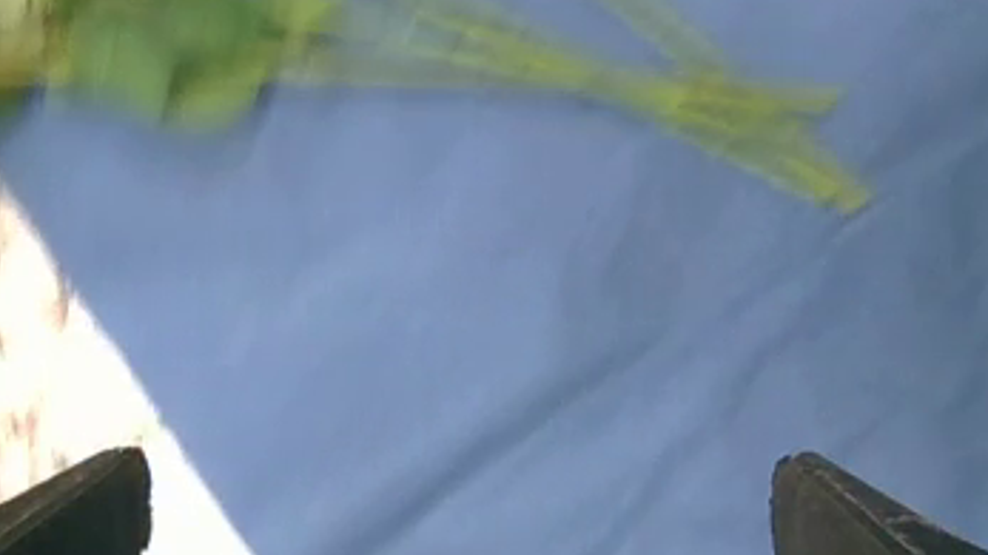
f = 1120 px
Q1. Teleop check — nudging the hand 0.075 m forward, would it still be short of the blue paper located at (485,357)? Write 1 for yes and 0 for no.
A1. 1

